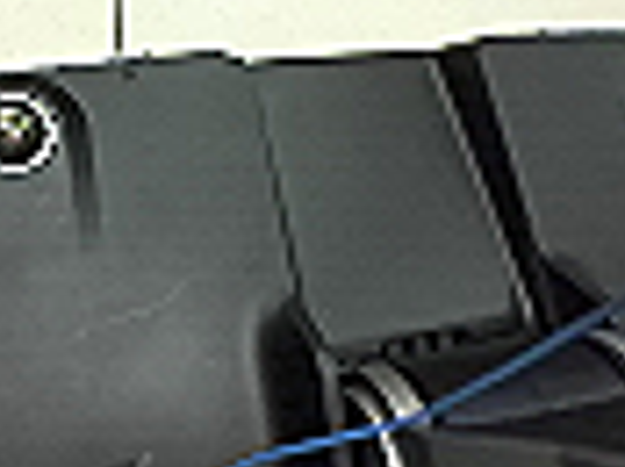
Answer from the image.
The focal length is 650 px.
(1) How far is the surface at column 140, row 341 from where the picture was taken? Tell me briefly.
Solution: The camera is 16.1 inches from the surface at column 140, row 341.
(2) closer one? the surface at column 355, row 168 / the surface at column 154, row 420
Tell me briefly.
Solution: The surface at column 154, row 420 is closer.
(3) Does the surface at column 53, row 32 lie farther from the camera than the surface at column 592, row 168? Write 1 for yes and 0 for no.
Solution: 1
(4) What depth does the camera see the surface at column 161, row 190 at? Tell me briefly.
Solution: Roughly 17.2 inches from the viewpoint.
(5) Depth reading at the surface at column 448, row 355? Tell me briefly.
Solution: 15.8 inches, roughly.
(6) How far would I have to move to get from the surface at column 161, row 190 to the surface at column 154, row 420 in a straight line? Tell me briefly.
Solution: I'd say 5.9 inches.
